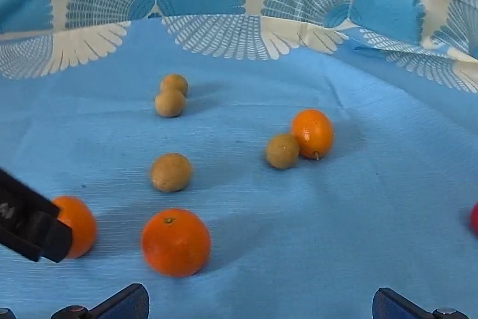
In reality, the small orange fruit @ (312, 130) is 3 cm wide.
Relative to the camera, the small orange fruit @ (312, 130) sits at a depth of 26 cm.
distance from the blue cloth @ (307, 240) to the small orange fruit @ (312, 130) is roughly 10 cm
